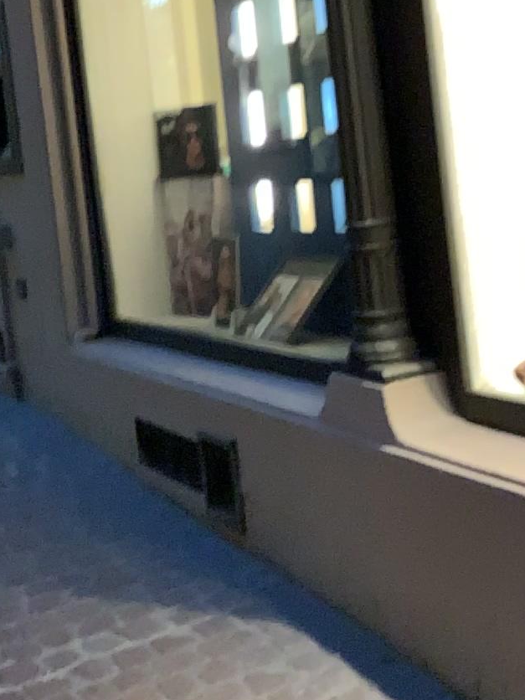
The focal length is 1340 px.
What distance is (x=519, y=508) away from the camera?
7.95ft

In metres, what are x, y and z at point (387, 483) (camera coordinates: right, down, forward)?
(0.26, 0.27, 2.83)

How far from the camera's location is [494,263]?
2853 millimetres

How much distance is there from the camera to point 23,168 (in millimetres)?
4924

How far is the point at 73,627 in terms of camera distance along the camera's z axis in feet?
10.5

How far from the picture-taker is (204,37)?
4.76 m

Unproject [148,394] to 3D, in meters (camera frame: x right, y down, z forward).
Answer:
(-0.36, 0.14, 4.19)

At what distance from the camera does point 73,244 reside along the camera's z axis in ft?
15.7

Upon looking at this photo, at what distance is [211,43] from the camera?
4597 millimetres

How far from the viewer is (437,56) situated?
2.74 metres

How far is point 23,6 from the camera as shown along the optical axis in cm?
468

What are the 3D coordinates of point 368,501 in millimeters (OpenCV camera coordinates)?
(226, 324, 2920)
